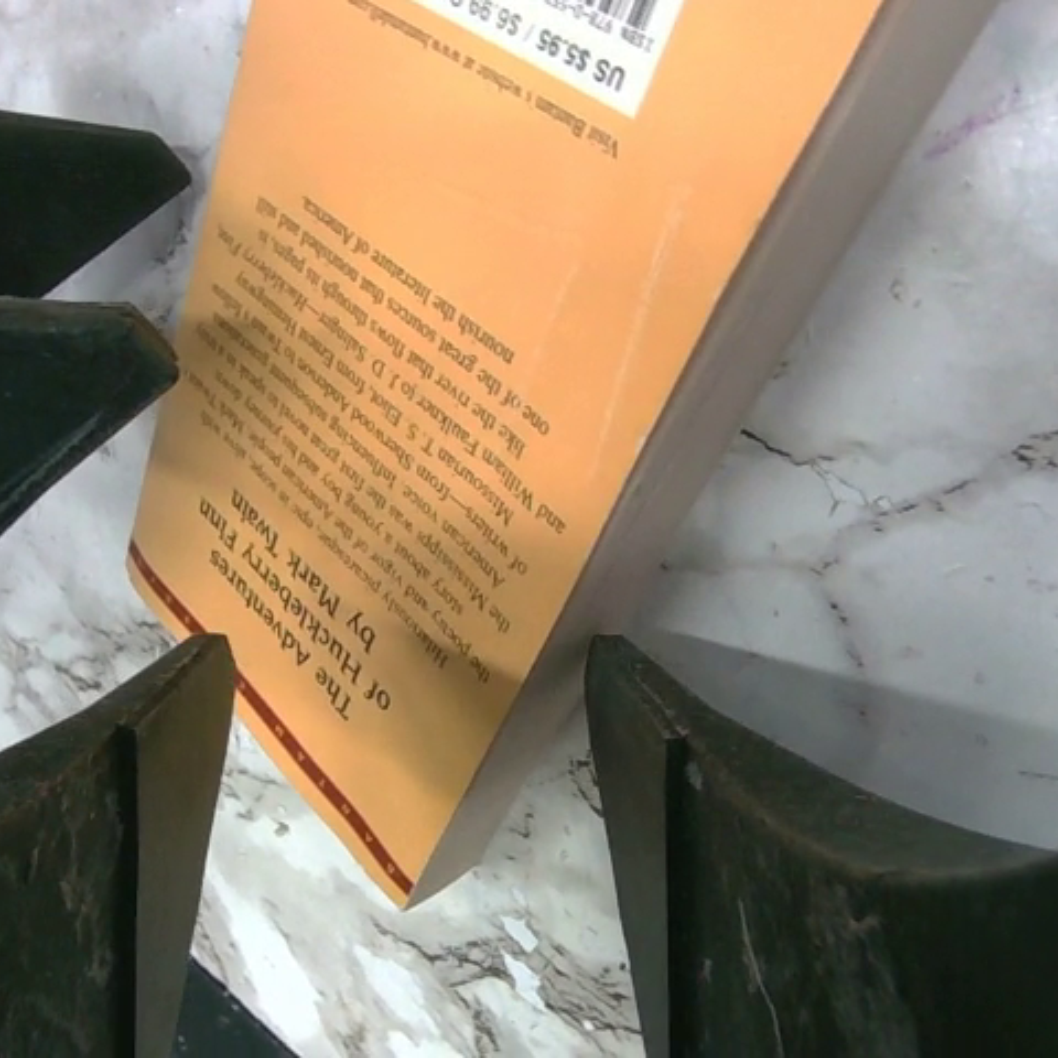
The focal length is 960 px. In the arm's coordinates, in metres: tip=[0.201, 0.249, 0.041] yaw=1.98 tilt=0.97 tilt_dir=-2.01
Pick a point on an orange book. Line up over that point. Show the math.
Orange book: pixel (541, 192)
Going straight down, the gripper lands at: (438, 641)
Offset right in the image ≈ 0.022 m
Offset up in the image ≈ 0.067 m
Image right, in the arm's axes = (cos(yaw), sin(yaw)) = (cos(1.98), sin(1.98)) = (-0.398, 0.917)
Image up, in the arm's axes = (-sin(yaw), cos(yaw)) = (-0.917, -0.398)
Move = offset right × image right + offset up × image up = 0.022 × (-0.398, 0.917) + 0.067 × (-0.917, -0.398) = (-0.070, -0.006) m
Target = tip + move = (0.201, 0.249) + (-0.070, -0.006) = (0.131, 0.243) m
Distance to move = √((-0.070)² + (-0.006)²) = 0.070 m
Lined up already (within 0.02 m)? 0.070 ≥ 0.02, so no
